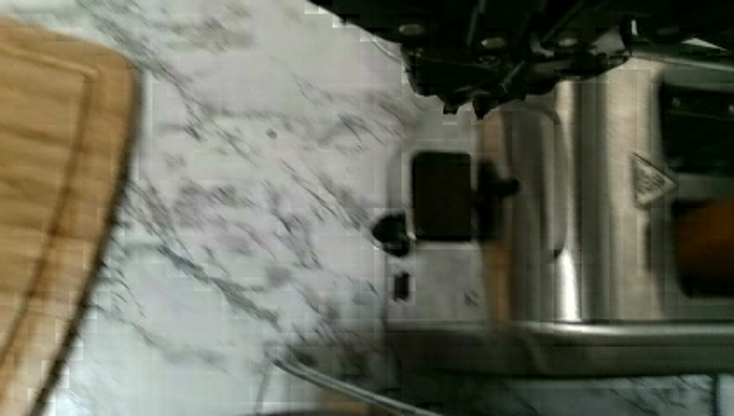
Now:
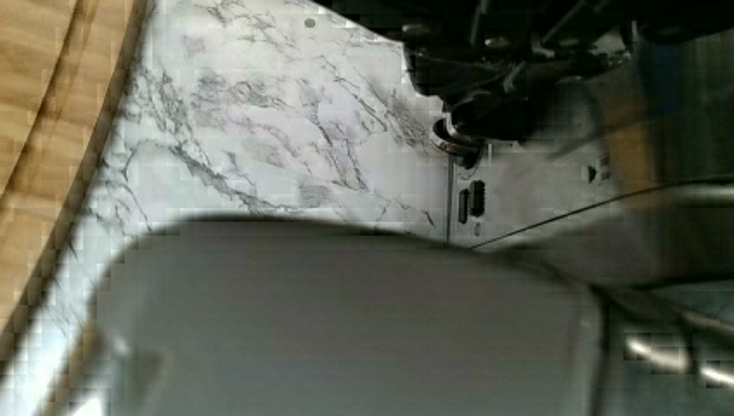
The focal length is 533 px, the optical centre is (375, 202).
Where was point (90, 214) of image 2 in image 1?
[96, 308]
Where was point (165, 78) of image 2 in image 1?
[151, 190]
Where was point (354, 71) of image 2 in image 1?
[307, 170]
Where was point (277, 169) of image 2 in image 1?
[247, 257]
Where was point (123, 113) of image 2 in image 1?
[118, 223]
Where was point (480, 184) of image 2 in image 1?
[405, 275]
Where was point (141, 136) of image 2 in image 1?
[133, 240]
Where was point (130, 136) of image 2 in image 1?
[124, 240]
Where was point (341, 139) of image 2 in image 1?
[300, 228]
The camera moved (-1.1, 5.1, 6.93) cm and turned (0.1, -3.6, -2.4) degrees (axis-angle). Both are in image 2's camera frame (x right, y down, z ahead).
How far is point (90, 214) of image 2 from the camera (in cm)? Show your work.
In image 1: (96, 308)
Lens distortion: small
Corrected for the turn = (96, 308) rotated by (-0.1, 3.6, 2.4) degrees = (133, 295)
Shift in y = 295 - 214 = 81 px
Pixels from centre = 295 - 202 = 93 px
Depth = (focal length * move down - pixels from centre * move ahead) / shift = (533 * 5.1 - 93 * 6.93) / 81 = (2718.3 - 644.49) / 81 = 2073.81 / 81 = 25.6 cm
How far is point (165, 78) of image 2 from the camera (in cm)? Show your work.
In image 1: (151, 190)
Lens distortion: small
Corrected for the turn = (151, 190) rotated by (-0.1, 3.6, 2.4) degrees = (190, 183)
Shift in y = 183 - 78 = 105 px
Pixels from centre = 183 - 202 = -19 px
Depth = (focal length * move down - pixels from centre * move ahead) / shift = (533 * 5.1 - (-19) * 6.93) / 105 = (2718.3 - (-131.67)) / 105 = 2849.97 / 105 = 27.1 cm
